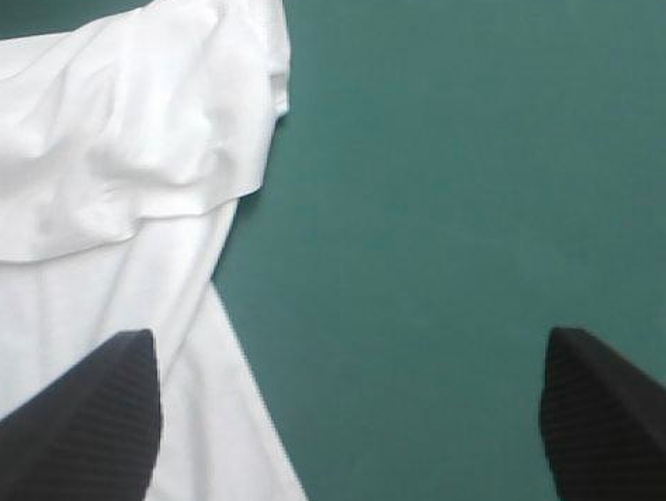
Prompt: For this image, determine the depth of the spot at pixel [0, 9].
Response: Approximately 0.446 meters.

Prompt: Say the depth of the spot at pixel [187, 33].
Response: Approximately 0.452 meters.

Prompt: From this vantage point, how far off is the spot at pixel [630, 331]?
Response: Approximately 0.449 meters.

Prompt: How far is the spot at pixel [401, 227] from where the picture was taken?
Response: Approximately 0.448 meters.

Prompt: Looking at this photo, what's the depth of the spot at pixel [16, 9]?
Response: Approximately 0.448 meters.

